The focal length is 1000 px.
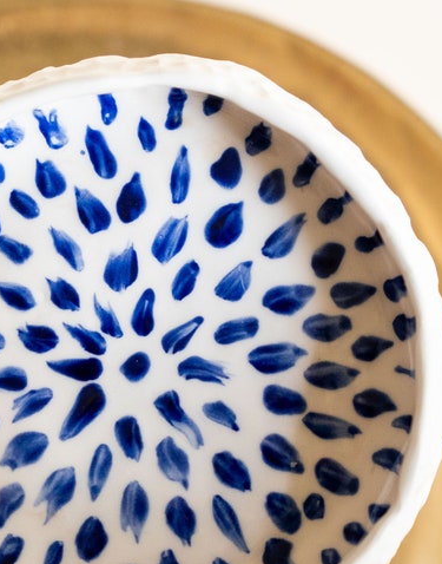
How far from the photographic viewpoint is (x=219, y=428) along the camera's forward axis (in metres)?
0.32

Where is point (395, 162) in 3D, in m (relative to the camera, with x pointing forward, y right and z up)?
(0.45, 0.08, 0.05)

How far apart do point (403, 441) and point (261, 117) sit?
10 centimetres

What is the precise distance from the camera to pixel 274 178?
0.31 meters

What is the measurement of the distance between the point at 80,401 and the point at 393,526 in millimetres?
101

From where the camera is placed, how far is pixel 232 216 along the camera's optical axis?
312mm

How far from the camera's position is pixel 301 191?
31 cm

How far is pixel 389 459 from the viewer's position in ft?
0.99

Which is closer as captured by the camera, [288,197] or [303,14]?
[288,197]

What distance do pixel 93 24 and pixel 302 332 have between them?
0.20m

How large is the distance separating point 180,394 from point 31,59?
0.64 feet

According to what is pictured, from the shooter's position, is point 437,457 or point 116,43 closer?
point 437,457

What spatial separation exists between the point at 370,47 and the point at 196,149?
216 mm

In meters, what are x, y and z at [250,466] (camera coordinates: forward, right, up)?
(0.32, 0.01, -0.06)

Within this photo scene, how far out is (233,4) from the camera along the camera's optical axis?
0.48m

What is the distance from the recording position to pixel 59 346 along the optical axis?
0.31m

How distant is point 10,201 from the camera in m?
0.30

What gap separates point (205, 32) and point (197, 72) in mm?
171

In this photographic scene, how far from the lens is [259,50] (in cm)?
45

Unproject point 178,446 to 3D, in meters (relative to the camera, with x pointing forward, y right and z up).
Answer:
(0.31, -0.01, -0.05)

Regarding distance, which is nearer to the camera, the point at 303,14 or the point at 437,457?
the point at 437,457
